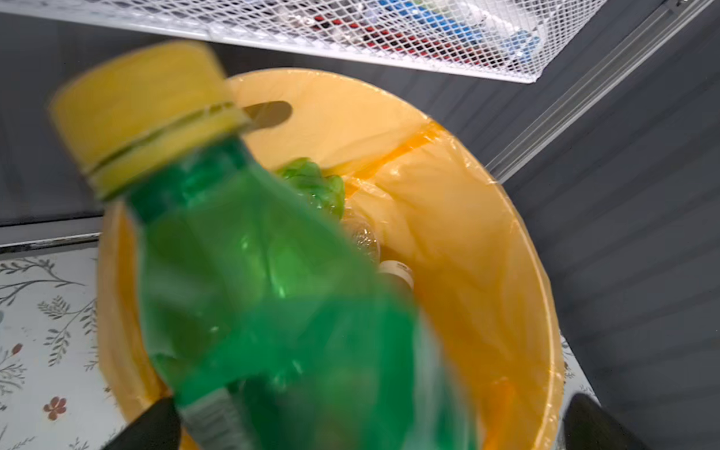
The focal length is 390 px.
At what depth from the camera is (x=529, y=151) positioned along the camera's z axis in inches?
29.66

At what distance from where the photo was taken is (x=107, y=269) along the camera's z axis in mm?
158

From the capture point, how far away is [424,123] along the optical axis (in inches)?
11.92

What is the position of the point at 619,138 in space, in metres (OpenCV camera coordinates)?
(0.433, -0.136, 0.625)

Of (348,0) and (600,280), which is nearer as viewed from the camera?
(348,0)

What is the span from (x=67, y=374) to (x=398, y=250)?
329 millimetres

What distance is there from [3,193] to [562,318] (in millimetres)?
856

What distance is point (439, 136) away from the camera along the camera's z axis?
1.000 feet

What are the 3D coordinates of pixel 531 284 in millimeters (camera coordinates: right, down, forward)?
(119, 38, 269)

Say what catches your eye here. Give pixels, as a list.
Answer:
- yellow cap [152, 114]

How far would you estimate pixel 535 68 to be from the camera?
30.2 cm

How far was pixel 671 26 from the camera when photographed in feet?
1.730

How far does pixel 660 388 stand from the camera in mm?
636

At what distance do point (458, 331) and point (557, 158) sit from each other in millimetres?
536

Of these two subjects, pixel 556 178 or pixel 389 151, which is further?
pixel 556 178

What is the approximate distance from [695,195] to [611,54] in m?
0.235

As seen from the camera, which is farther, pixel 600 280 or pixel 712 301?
pixel 600 280

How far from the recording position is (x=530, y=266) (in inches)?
10.77
